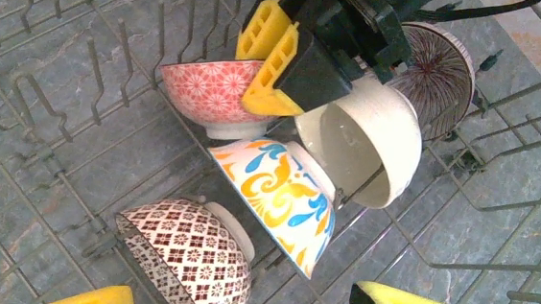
1. Does the mauve patterned bowl located at [184, 248] appear somewhere other than left of the photo's centre?
no
2. Where should a robot be, left or right of the mauve patterned bowl located at [184, 248], to push it away from the side edge of the picture it's nearest?
left
